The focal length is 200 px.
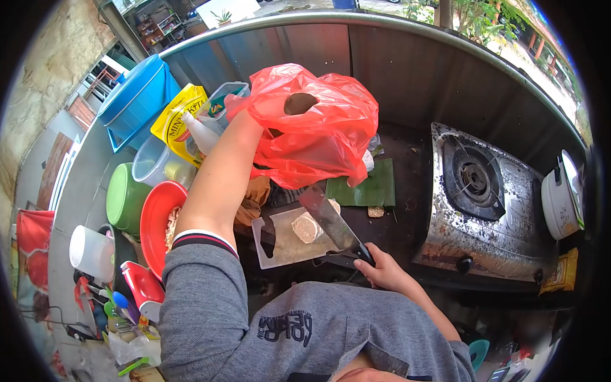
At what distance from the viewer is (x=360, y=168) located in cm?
31.6

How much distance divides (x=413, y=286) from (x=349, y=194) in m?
0.295

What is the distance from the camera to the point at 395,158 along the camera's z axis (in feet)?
1.858

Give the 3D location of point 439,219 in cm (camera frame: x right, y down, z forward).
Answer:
(28.4, 5.8, 34.4)

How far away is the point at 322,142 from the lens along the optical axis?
0.394 metres

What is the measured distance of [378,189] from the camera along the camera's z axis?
0.509 meters

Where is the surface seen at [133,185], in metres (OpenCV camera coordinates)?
(-0.663, -0.025, 0.546)

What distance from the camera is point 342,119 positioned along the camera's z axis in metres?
0.256

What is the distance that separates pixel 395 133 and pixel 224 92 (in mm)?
586

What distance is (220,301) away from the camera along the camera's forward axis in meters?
0.161

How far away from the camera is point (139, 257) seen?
2.077ft

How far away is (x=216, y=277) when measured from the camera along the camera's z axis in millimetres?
176

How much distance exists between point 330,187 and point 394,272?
29.4cm

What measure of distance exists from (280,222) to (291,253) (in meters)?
0.089

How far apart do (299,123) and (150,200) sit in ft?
2.108

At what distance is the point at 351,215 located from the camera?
50.5cm

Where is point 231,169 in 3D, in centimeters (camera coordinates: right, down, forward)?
(-10.1, -3.0, 25.6)

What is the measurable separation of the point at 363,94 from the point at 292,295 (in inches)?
15.11
